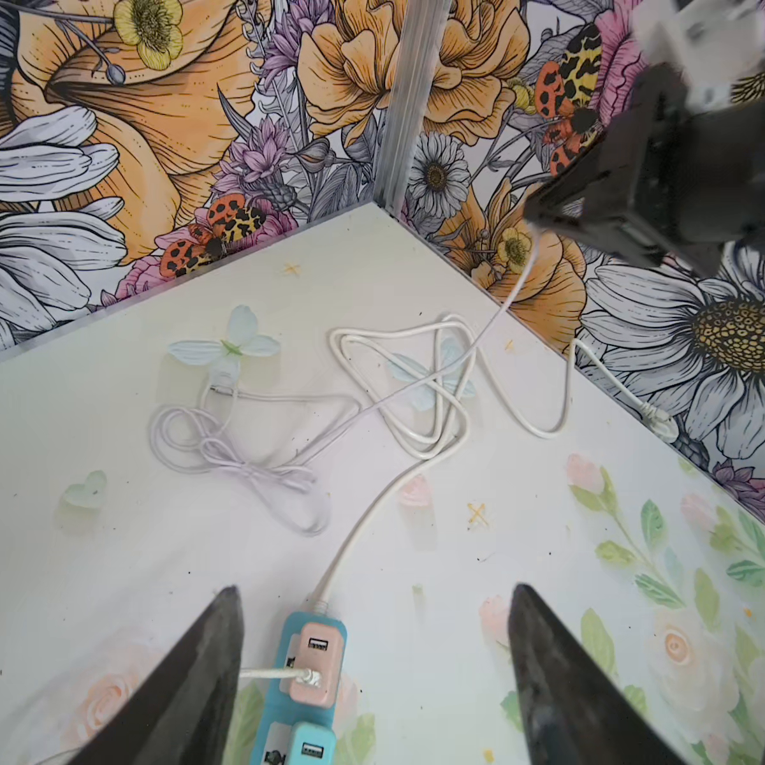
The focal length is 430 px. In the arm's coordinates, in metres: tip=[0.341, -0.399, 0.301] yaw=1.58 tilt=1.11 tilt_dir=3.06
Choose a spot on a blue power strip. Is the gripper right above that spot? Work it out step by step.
Blue power strip: pixel (275, 723)
Where the gripper would land: (321, 674)
Error right in the image ≈ -0.025 m
Error up in the image ≈ -0.023 m
Image right, in the arm's axes = (cos(yaw), sin(yaw)) = (cos(1.58), sin(1.58)) = (-0.009, 1.000)
Image up, in the arm's axes = (-sin(yaw), cos(yaw)) = (-1.000, -0.009)
Move = error right × image right + error up × image up = -0.025 × (-0.009, 1.000) + (-0.023) × (-1.000, -0.009) = (0.023, -0.025) m
New position = tip + move = (0.341, -0.399) + (0.023, -0.025) = (0.364, -0.424) m
Length of the move = √(0.023² + (-0.025)²) = 0.034 m
Lined up (within 0.02 m)? 0.034 ≥ 0.02, so no
